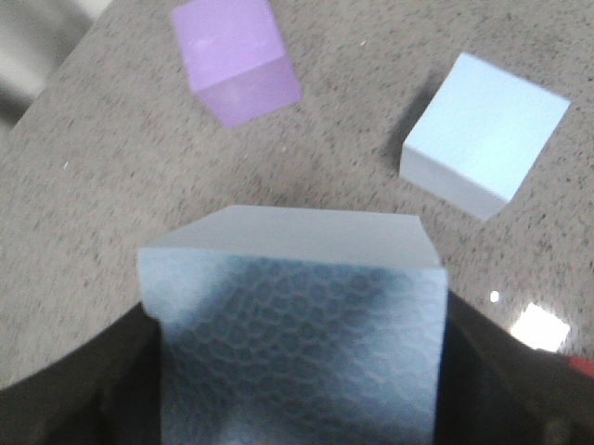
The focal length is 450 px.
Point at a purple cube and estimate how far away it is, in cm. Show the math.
Position in the image: (234, 51)
Edges: (188, 73), (281, 37)
Span in the image = sqrt((281 - 188)^2 + (73 - 37)^2) = 100 px
True span ≈ 6.0 cm
Distance from the camera = focal length * true span / span in the image = 450 * 6.0 / 100 = 27.0 cm
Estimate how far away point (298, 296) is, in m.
0.084
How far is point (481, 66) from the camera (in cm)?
23.8
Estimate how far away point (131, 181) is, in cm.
33.3
